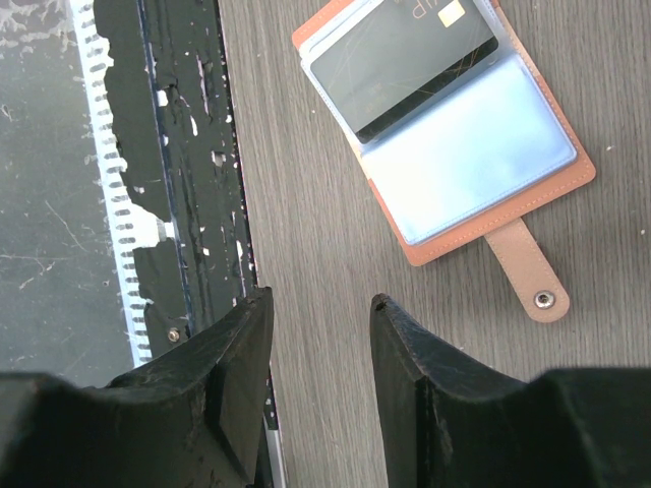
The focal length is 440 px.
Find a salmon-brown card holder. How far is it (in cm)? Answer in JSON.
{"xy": [427, 80], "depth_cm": 23.0}
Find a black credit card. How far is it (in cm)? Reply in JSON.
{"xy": [418, 40], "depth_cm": 22.5}
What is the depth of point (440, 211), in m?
0.240
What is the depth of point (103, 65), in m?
0.325
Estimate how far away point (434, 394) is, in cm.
6.5
